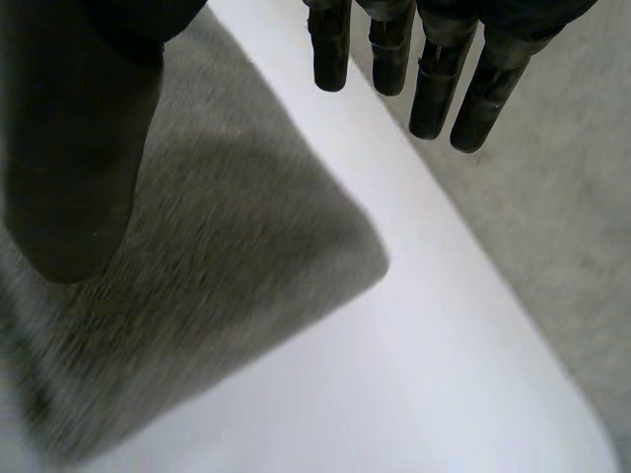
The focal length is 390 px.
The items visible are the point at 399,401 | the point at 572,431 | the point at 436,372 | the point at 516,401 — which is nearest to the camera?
the point at 399,401

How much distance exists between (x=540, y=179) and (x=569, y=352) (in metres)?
0.253

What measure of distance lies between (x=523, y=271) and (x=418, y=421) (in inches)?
15.70

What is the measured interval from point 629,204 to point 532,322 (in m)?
0.203

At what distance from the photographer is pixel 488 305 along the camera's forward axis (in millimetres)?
471

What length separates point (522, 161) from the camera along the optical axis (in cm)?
53.5

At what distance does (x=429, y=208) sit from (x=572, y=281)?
22.8 cm

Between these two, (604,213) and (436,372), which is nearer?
(436,372)

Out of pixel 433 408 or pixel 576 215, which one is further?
pixel 576 215

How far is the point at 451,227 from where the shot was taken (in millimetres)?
539

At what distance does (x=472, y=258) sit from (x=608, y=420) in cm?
30.8

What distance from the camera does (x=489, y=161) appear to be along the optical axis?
556 mm

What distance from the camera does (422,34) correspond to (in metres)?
0.565

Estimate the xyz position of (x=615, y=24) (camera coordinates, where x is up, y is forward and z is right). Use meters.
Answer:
(0.246, 0.453, 0.356)

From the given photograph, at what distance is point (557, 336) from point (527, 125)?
1.001ft

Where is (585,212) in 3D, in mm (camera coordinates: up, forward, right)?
(28, 509, 361)

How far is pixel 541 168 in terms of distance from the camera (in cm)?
52.4

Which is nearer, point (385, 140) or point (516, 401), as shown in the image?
point (516, 401)

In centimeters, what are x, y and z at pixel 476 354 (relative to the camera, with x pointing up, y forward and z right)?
(-11.6, 36.9, 15.7)

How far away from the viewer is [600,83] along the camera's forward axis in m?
0.472

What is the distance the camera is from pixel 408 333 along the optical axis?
302mm

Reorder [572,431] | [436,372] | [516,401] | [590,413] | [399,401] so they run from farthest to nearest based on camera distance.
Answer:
[590,413], [572,431], [516,401], [436,372], [399,401]

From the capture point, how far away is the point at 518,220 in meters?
0.553
